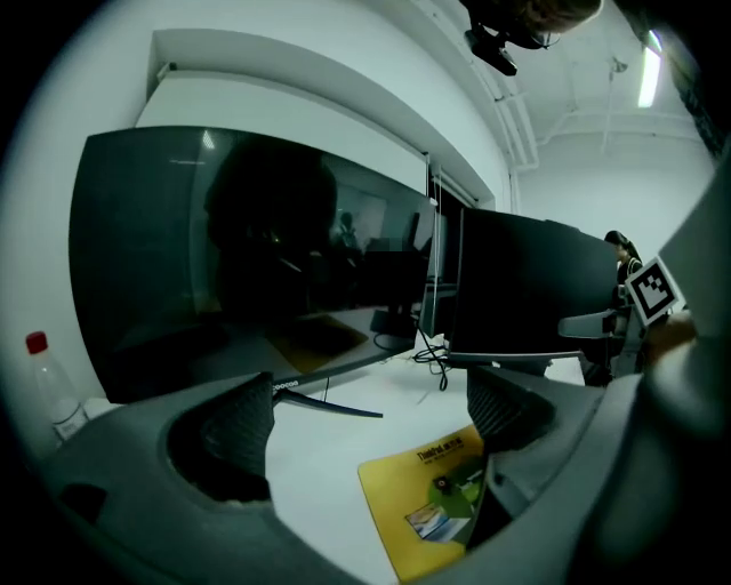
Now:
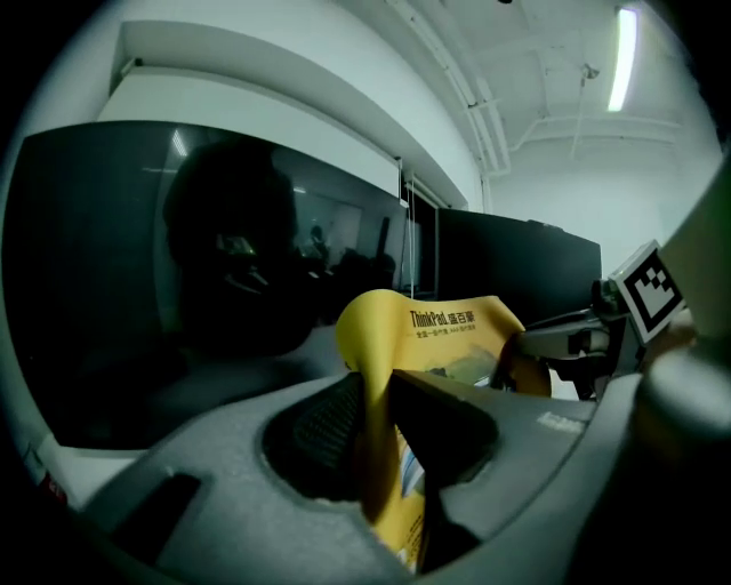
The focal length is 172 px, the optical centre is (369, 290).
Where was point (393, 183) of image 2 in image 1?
[420, 177]
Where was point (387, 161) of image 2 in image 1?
[415, 156]
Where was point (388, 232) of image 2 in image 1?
[418, 227]
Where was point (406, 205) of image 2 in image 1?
[434, 202]
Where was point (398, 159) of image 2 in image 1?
[425, 154]
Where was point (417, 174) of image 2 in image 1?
[444, 168]
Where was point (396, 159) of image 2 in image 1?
[424, 154]
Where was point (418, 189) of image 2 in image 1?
[445, 182]
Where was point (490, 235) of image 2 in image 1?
[511, 234]
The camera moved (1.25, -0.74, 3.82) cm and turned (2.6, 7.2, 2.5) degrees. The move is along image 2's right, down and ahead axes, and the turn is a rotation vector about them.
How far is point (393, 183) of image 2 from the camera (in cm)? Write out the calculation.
Same point in image 1: (420, 177)
Lens distortion: too large to triangulate
Estimated depth ≈ 82.2 cm
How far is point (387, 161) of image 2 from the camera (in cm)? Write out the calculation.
Same point in image 1: (415, 156)
Lens distortion: too large to triangulate
Estimated depth ≈ 77.9 cm
